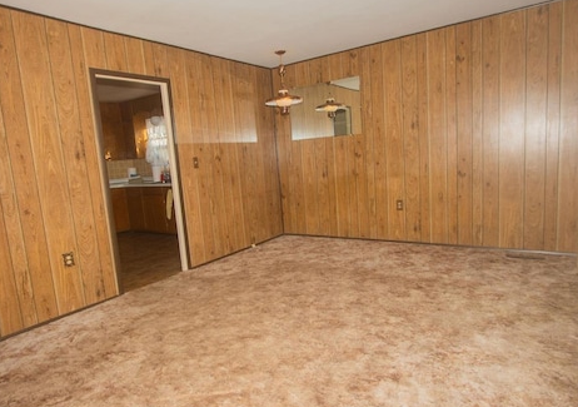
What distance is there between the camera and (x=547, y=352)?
85.5 inches

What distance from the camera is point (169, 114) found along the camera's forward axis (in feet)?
14.1

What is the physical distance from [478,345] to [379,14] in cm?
316

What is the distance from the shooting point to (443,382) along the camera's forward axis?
1.95 m

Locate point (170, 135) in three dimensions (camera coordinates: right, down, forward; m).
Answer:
(-1.32, -0.75, 4.31)

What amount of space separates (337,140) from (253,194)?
1.40 m

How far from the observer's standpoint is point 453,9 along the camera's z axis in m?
3.88

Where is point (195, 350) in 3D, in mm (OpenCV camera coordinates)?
(-616, 970, 2469)

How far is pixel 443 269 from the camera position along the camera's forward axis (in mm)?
3770

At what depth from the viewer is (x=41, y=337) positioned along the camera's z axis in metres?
2.85

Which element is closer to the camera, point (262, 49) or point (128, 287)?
point (128, 287)

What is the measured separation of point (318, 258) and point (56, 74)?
315 cm

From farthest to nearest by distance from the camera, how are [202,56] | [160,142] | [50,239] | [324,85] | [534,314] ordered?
[160,142]
[324,85]
[202,56]
[50,239]
[534,314]

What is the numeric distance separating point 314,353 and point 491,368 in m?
0.99

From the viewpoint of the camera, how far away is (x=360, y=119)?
512 cm

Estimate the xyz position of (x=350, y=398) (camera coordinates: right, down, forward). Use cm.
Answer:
(31, 98, 186)

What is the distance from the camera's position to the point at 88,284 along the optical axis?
343cm

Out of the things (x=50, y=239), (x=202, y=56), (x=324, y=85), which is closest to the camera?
(x=50, y=239)

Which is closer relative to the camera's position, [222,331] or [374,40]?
[222,331]

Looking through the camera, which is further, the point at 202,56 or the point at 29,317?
the point at 202,56

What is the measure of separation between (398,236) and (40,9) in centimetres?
435

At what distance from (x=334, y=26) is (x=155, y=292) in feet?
10.8

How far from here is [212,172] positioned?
477cm
